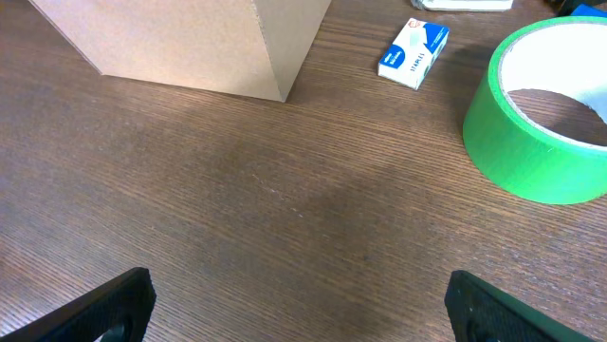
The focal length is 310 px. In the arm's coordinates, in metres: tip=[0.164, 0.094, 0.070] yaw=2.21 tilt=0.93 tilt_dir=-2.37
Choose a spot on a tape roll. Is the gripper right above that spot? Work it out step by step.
Tape roll: at (546, 166)
Spot straight below the gripper: (327, 305)
Offset right in the picture ≈ 0.112 m
Offset up in the picture ≈ 0.059 m
Picture right, in the arm's axes = (cos(yaw), sin(yaw)) = (cos(2.21), sin(2.21)) = (-0.597, 0.803)
Picture up, in the arm's axes = (-sin(yaw), cos(yaw)) = (-0.803, -0.597)
Move = offset right * picture right + offset up * picture up = 0.112 * (-0.597, 0.803) + 0.059 * (-0.803, -0.597) = (-0.114, 0.055) m
New position = tip + move = (0.164, 0.094) + (-0.114, 0.055) = (0.050, 0.149) m
Distance to move = sqrt((-0.114)^2 + 0.055^2) = 0.127 m
Lined up (within 0.02 m)? 0.127 >= 0.02, so no
